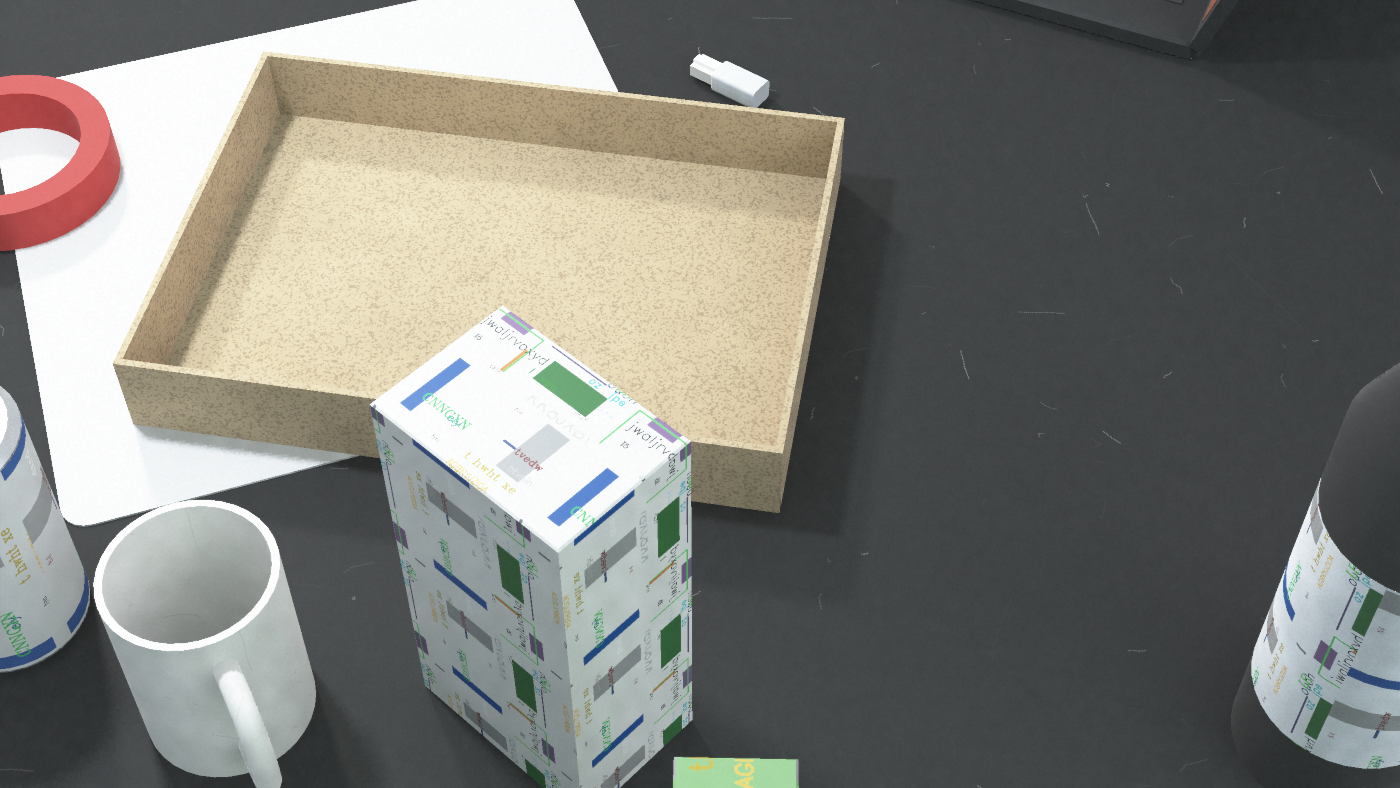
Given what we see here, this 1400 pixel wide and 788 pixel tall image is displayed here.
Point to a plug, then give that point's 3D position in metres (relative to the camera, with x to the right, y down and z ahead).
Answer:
(731, 80), at (0.017, -0.166, 1.049)

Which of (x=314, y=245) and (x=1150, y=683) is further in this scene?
(x=314, y=245)

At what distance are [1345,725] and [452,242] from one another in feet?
1.579

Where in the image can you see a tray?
[474,220]

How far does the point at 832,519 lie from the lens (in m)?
0.878

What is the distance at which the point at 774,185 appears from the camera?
1.009 m

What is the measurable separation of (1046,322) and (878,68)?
19.9 centimetres

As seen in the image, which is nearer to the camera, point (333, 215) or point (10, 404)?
point (10, 404)

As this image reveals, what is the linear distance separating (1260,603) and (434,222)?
17.17 inches

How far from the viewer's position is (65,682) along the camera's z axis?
0.823 m

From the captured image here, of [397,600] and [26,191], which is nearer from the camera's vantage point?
[397,600]

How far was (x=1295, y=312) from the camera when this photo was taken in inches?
37.72

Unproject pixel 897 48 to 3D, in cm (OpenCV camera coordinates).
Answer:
(10.8, -18.9, 108.5)

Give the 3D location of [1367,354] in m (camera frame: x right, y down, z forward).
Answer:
(0.317, -0.019, 0.941)

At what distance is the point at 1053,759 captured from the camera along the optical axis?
2.624ft

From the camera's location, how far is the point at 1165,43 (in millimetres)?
1075

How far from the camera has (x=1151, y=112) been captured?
1.051m

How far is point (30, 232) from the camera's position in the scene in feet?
3.210

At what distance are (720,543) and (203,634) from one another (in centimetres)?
22.3
